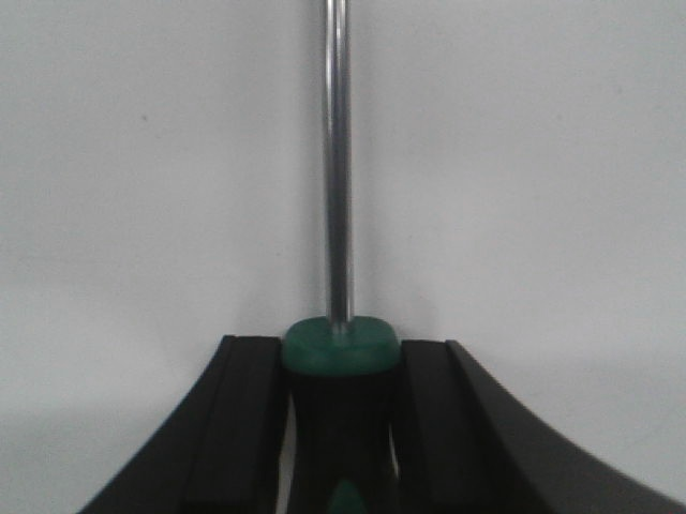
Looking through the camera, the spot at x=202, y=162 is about 11.5 centimetres away.
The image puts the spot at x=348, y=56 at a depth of 10.8 centimetres.
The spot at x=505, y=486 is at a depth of 7.3 centimetres.
